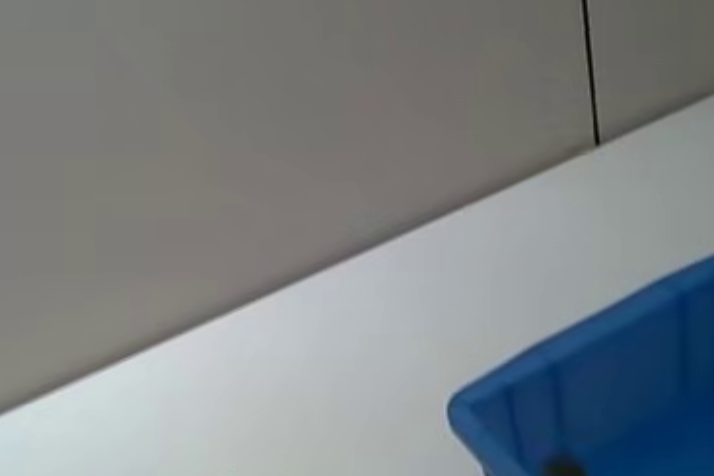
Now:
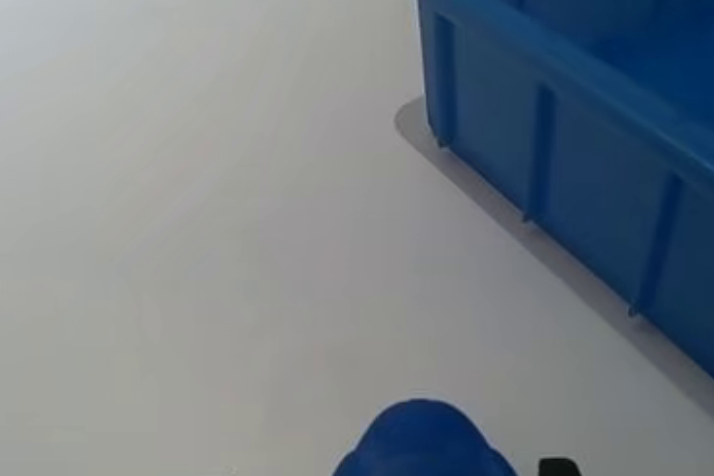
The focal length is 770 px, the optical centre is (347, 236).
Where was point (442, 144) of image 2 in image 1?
out of view
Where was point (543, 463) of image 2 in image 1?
out of view
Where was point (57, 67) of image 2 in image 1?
[206, 439]
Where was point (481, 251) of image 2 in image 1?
out of view
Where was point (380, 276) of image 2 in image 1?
out of view
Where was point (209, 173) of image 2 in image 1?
out of view
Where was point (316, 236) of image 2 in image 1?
out of view
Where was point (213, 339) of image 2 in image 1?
out of view
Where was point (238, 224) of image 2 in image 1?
out of view
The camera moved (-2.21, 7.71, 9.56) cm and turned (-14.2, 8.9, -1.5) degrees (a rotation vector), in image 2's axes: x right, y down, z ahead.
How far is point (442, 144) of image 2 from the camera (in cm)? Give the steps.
In image 1: out of view, so can't triangulate
Depth by eye ≈ 27.0 cm
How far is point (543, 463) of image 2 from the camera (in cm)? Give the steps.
In image 1: out of view, so can't triangulate
Depth by eye ≈ 17.5 cm
